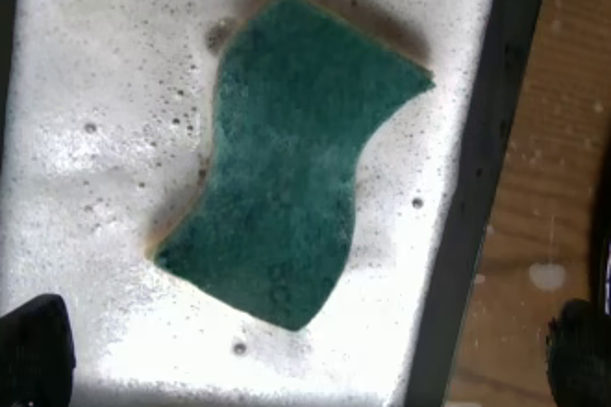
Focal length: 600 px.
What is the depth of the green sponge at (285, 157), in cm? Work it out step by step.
Actual span ≈ 11.4 cm
Opposite edges: (217, 297), (349, 26)
Span in the image = √((349 − 217)² + (297 − 26)²) = 301 px
Depth = focal length × actual span ÷ span in the image = 600 × 11.4 ÷ 301 = 22.7 cm
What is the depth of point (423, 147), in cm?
24.3
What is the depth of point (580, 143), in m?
0.264
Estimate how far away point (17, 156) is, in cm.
22.6
